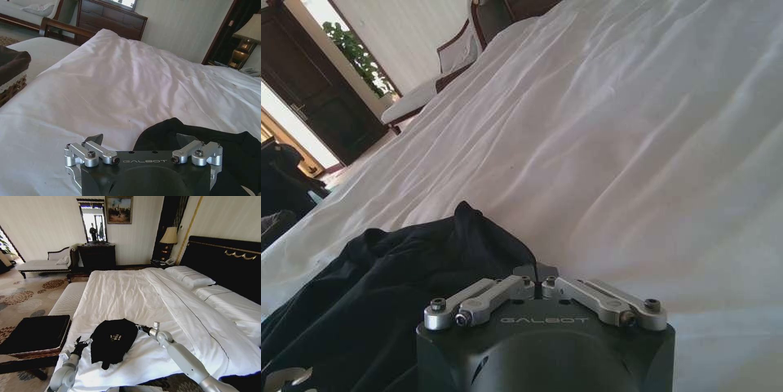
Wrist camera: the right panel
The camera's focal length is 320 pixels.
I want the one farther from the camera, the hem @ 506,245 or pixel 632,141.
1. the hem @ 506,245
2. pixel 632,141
2
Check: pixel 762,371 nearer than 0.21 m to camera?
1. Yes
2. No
1
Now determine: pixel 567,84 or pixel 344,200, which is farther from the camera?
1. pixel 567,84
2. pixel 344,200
2
